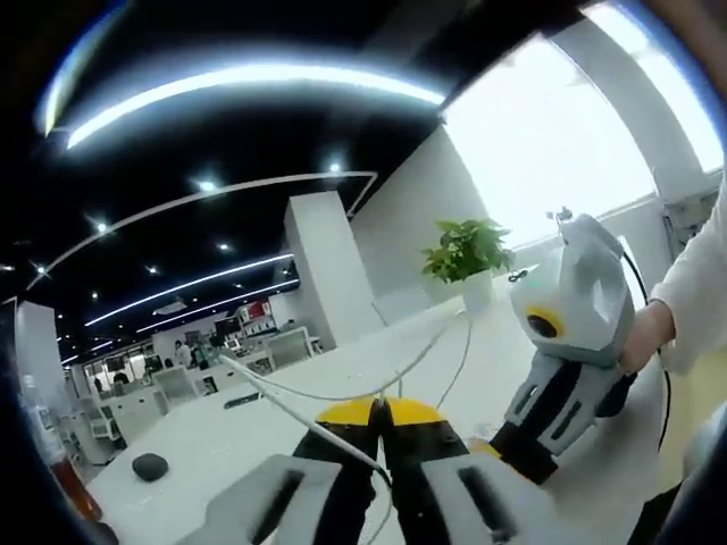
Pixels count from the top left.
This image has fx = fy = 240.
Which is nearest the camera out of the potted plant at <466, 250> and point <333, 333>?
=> The potted plant at <466, 250>.
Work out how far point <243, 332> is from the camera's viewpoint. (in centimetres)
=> 435.0 cm.
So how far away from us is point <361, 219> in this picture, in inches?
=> 150.9 in.
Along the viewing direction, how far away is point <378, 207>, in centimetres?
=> 340.2 cm.
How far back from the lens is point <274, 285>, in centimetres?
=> 484.1 cm.
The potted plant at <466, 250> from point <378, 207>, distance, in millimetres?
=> 2816 mm.
